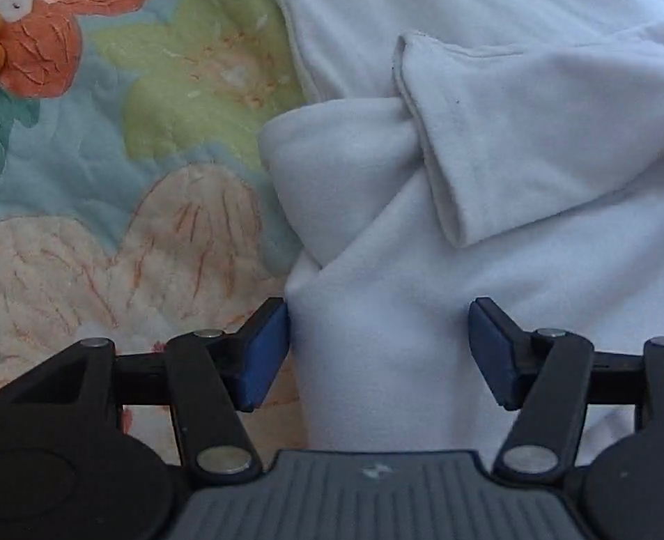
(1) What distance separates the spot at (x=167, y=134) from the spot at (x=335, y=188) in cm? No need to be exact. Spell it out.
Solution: eight centimetres
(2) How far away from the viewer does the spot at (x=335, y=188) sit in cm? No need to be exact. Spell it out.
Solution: sixteen centimetres
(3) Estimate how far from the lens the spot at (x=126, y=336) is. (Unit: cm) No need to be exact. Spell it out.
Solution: eighteen centimetres
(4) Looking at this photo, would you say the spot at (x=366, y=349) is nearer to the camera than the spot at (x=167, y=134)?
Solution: yes
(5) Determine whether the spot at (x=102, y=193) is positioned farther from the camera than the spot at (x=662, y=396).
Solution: yes
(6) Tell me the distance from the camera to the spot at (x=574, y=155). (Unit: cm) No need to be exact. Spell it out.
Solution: sixteen centimetres
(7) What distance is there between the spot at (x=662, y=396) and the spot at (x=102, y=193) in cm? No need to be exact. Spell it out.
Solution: twenty centimetres
